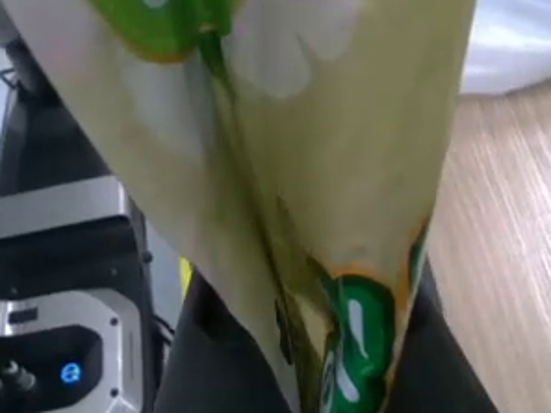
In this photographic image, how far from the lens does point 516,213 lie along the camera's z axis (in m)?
0.428

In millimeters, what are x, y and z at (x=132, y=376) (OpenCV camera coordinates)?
(-109, 129, 458)

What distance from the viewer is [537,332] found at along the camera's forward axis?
385mm

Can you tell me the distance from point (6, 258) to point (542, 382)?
0.422 metres

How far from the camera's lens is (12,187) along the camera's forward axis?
21.95 inches

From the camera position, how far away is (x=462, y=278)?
0.418 meters

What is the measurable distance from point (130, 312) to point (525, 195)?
31.0 cm

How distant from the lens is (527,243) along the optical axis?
0.415m

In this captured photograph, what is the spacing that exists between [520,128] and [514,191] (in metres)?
0.054

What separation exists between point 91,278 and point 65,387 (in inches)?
3.83

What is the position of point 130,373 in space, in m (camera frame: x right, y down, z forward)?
(-0.110, 0.126, 0.458)

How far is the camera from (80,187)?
1.736 feet

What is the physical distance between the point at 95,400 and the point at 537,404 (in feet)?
0.961

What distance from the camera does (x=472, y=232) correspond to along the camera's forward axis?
0.432m

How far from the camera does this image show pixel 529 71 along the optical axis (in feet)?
1.500

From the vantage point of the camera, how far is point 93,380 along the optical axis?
456mm

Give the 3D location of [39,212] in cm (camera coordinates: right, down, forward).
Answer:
(-21.0, 0.4, 52.7)

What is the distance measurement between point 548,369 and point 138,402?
27.5cm
